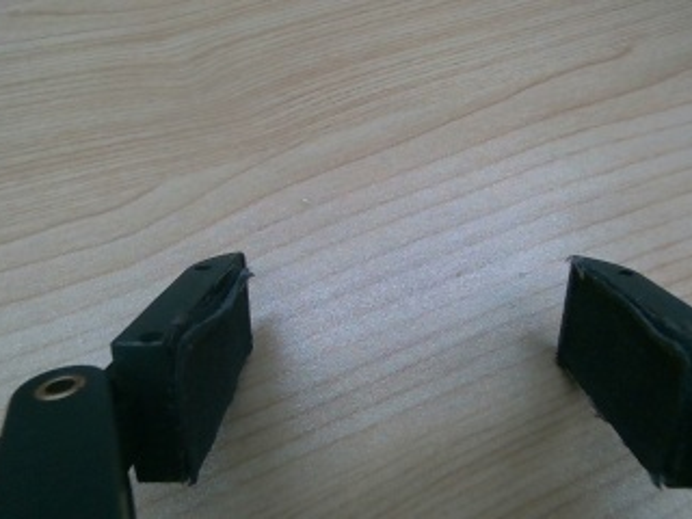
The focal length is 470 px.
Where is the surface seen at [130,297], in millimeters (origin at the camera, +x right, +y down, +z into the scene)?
(-52, 9, 115)

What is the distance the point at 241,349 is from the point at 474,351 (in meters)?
0.06

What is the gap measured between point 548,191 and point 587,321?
0.06 meters

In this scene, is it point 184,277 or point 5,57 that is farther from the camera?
point 5,57

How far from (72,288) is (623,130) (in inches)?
6.46

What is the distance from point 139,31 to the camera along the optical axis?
16.1 cm

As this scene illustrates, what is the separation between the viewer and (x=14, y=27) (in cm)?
16.2

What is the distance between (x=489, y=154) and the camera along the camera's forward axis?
13.8cm

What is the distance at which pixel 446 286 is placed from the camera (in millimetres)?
119

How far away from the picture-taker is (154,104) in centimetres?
14.5

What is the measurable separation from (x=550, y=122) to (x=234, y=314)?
0.12 meters

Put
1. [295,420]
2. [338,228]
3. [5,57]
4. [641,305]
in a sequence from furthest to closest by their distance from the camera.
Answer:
[5,57], [338,228], [295,420], [641,305]

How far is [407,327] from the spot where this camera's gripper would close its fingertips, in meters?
0.009

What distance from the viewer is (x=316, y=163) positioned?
135 millimetres

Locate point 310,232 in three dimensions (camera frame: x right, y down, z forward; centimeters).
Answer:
(-0.9, -0.7, 12.5)

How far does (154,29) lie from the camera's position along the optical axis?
0.16 metres

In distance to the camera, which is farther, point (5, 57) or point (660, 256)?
point (5, 57)

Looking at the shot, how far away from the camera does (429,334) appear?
0.11 m

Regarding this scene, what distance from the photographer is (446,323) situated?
11.5 cm

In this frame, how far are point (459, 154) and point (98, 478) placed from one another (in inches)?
4.73

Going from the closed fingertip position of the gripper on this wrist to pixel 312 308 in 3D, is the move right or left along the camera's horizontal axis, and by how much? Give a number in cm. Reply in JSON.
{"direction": "left", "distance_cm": 2.2}

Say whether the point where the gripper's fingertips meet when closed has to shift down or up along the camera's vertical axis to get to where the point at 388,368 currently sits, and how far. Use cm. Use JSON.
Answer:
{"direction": "down", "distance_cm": 1.8}

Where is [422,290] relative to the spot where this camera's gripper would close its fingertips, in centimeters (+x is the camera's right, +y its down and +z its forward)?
(0.6, 0.0, 0.5)

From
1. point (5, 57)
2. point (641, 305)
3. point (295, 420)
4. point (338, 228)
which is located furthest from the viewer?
point (5, 57)

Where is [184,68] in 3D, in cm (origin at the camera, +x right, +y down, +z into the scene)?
(-5.2, -6.2, 15.2)

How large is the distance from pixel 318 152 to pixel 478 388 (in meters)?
0.08

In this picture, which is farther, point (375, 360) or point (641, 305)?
point (375, 360)
